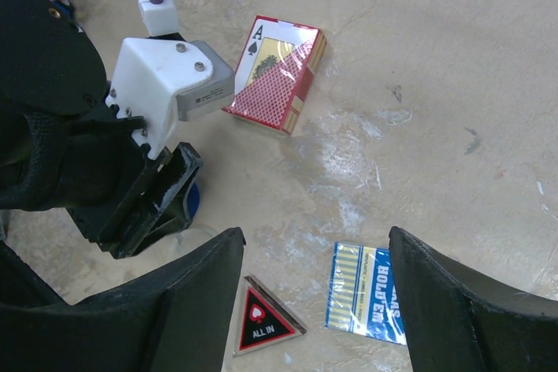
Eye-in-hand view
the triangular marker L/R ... left
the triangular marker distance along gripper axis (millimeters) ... 35
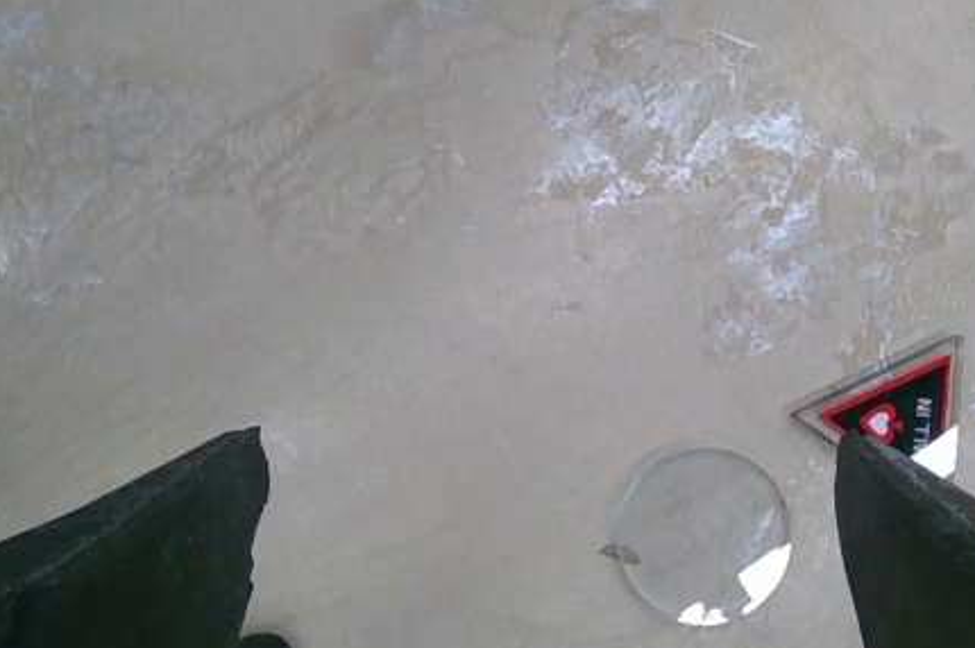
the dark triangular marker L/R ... right
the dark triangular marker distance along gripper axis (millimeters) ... 129
